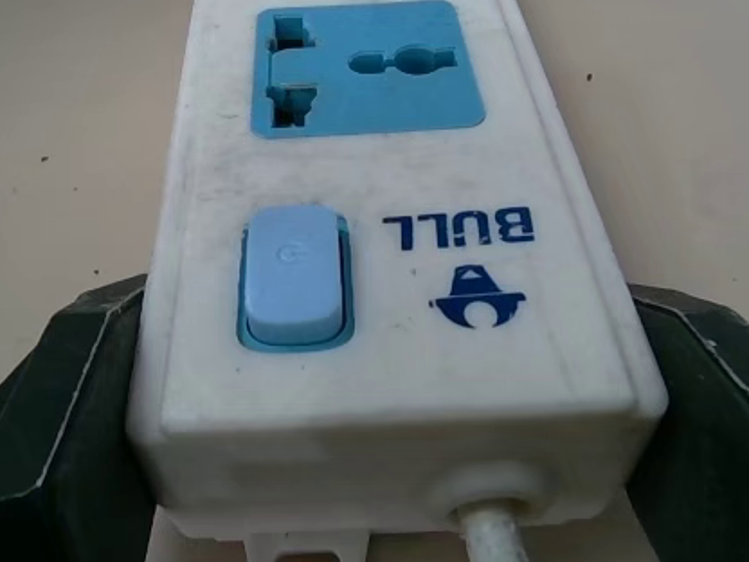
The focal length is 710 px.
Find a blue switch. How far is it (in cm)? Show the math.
Location: (290, 283)
Endpoints: (243, 276), (341, 276)
Size in the image = 341 − 243 = 98 px
True size ≈ 1.0 cm
Distance from the camera = focal length × true size / size in the image = 710 × 1.0 / 98 = 7.2 cm
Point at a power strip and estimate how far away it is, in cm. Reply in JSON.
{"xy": [395, 343], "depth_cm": 7.3}
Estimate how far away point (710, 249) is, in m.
0.125
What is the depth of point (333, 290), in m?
0.075
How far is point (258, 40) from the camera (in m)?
0.112
